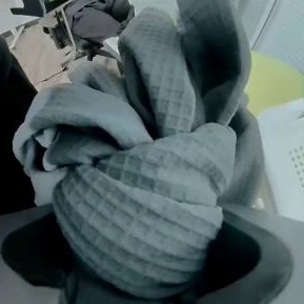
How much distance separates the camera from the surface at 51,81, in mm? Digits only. 1266
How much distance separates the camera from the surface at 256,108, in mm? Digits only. 392
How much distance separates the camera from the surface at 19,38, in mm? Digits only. 1446
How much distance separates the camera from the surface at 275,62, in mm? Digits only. 425
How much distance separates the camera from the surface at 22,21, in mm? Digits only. 1423
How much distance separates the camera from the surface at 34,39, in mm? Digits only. 1417
